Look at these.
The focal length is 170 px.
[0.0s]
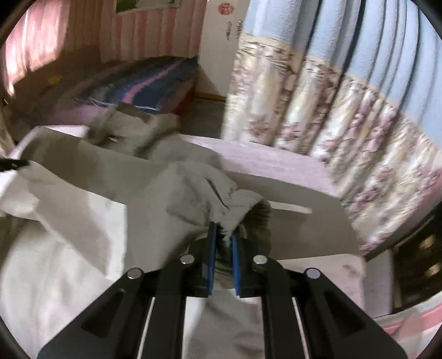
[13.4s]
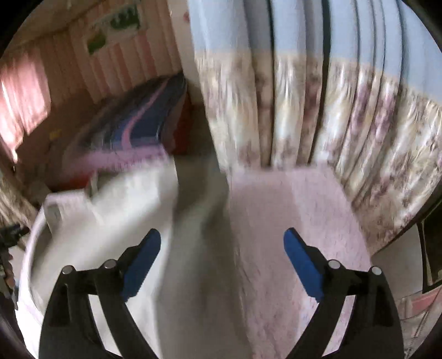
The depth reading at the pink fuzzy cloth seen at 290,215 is 27.5 centimetres.
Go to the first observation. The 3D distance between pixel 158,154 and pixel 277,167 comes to 23.0 centimetres.
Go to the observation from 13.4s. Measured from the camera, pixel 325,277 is 5.9 centimetres away.
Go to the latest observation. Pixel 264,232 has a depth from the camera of 26.4 centimetres.
